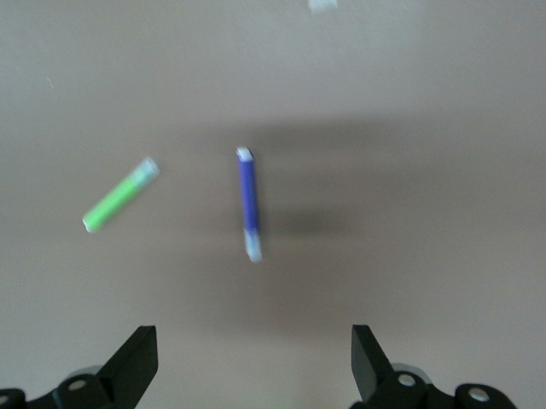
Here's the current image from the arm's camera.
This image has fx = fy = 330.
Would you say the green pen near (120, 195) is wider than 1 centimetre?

yes

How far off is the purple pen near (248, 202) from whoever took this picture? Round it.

~37 centimetres

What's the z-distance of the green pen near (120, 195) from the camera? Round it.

~40 centimetres

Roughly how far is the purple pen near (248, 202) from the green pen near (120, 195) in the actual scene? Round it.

~16 centimetres

